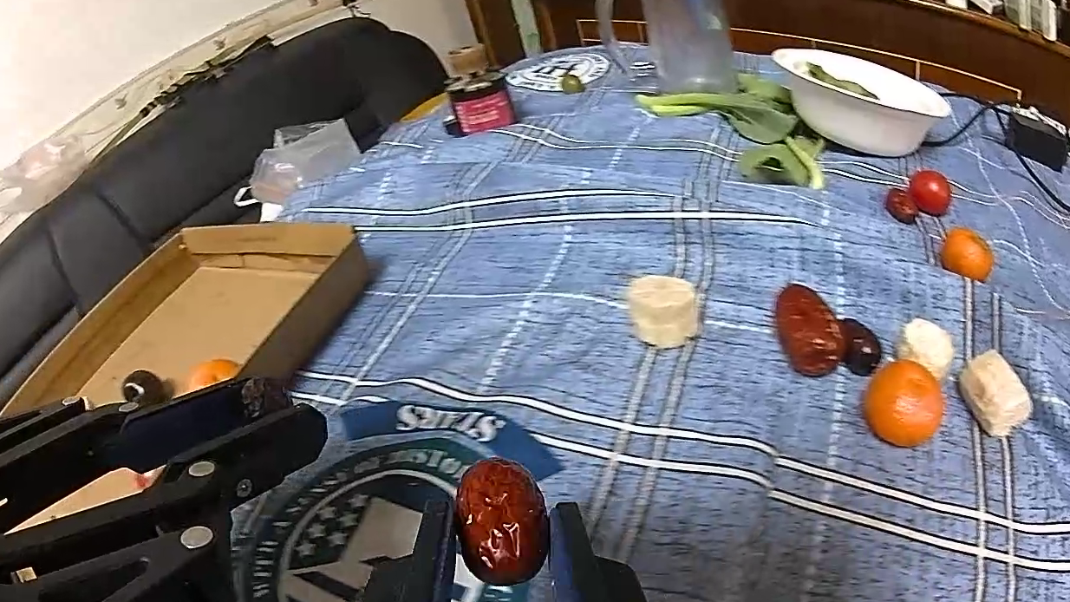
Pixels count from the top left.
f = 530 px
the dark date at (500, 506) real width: 20 millimeters
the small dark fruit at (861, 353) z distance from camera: 182 millimeters
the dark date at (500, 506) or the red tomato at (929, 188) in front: the dark date
